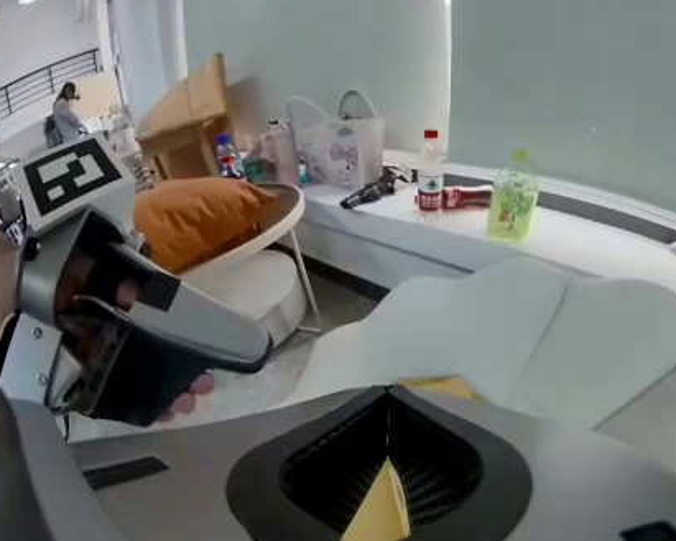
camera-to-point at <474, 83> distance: 475 millimetres
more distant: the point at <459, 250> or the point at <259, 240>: the point at <459, 250>
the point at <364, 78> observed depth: 689 millimetres
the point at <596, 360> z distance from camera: 229 millimetres
